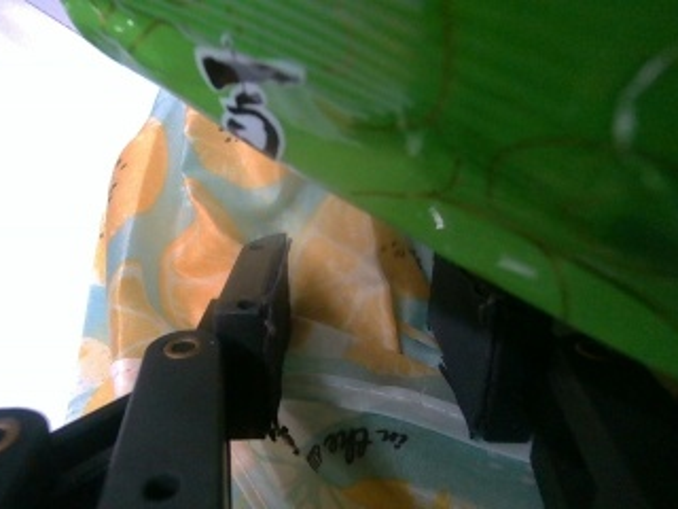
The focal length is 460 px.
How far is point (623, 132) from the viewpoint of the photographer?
36 millimetres

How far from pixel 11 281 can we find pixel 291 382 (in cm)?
10.8

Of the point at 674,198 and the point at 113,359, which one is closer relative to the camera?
the point at 674,198

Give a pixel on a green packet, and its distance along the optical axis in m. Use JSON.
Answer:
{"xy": [524, 128], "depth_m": 0.039}

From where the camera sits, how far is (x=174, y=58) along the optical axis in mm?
53

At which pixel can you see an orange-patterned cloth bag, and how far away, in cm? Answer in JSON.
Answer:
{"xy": [174, 242], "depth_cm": 10.5}

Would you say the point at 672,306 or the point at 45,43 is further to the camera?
the point at 45,43

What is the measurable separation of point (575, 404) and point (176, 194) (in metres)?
0.10

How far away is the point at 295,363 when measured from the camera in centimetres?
9.0

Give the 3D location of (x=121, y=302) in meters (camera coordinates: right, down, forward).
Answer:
(-0.047, 0.010, 0.096)

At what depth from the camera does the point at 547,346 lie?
72 millimetres

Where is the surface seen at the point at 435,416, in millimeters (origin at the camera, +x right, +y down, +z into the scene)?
(17, 29, 83)

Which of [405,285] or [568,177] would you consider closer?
[568,177]

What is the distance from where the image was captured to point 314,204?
0.10 metres

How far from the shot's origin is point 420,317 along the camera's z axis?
9.3 centimetres

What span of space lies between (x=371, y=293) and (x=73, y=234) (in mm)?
108

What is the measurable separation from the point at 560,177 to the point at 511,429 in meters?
0.05

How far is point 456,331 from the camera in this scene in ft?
0.27

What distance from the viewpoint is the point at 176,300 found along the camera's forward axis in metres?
0.10
